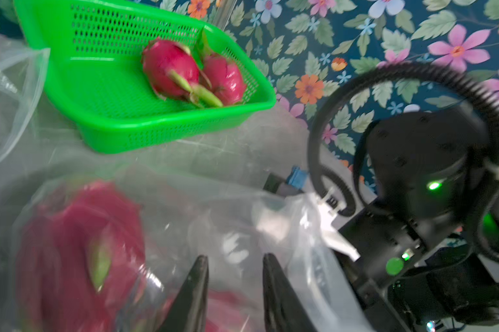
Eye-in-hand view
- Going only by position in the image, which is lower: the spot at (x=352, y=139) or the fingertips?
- The fingertips
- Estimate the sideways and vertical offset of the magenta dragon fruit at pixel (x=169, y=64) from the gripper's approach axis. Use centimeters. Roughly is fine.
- Left by 12 cm and up by 3 cm
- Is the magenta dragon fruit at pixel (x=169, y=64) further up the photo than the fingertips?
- Yes
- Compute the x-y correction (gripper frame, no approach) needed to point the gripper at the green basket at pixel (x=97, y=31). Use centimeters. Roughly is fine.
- Left by 25 cm and up by 8 cm
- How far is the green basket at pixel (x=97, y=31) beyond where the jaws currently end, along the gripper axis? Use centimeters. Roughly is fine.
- 36 cm
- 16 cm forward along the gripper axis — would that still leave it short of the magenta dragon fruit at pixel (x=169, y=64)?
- Yes
